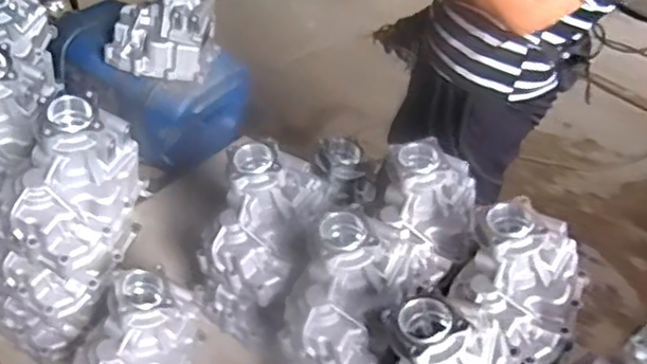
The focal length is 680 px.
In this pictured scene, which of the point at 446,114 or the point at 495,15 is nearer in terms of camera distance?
the point at 495,15

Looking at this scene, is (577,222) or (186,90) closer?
(186,90)

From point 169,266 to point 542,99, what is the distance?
2.739 feet

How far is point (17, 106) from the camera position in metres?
1.05

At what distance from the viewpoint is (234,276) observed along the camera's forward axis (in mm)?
1208

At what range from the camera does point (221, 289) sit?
1.25 metres

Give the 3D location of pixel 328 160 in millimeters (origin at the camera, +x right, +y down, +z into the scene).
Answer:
(2, -48, 1427)

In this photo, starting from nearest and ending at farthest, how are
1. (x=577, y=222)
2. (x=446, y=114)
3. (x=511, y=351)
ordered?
1. (x=511, y=351)
2. (x=446, y=114)
3. (x=577, y=222)

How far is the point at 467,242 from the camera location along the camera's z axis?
1308mm

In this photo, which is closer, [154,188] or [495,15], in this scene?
[495,15]

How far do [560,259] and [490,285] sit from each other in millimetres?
119

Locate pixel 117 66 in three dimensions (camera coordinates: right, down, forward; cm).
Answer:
(-46.4, -25.9, 145.8)

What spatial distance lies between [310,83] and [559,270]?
1.66 m

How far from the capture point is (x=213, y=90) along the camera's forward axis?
1.55m

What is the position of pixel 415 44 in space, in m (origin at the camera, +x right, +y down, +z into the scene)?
(0.209, -0.332, 1.674)

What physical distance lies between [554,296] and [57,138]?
81.7 cm

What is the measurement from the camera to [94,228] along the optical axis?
3.371ft

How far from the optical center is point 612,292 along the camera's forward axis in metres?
2.17

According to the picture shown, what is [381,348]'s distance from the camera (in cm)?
108.6

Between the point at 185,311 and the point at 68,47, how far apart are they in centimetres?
77.5

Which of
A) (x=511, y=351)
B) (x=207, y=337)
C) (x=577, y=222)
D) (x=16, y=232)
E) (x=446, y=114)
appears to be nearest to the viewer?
(x=16, y=232)

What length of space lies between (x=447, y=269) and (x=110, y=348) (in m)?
0.59

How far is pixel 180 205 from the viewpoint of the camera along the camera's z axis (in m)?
1.52
